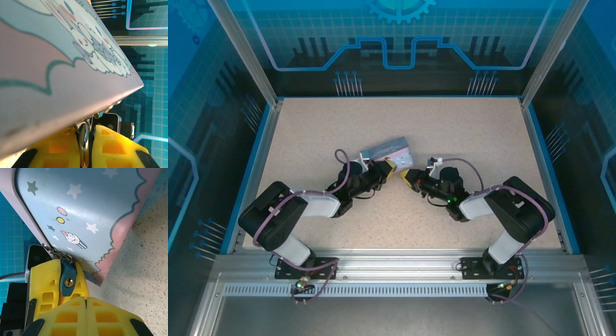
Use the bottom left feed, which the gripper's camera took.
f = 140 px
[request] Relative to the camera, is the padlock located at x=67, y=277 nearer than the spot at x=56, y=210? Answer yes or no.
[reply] no
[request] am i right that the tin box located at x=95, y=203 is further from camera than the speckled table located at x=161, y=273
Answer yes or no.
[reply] no
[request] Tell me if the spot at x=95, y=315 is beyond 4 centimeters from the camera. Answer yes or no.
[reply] yes
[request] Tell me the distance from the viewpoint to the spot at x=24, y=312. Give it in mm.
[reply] about 153 millimeters
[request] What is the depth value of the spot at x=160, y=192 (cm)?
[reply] about 17.2 centimeters
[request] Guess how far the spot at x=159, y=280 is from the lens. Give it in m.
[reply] about 0.178 meters
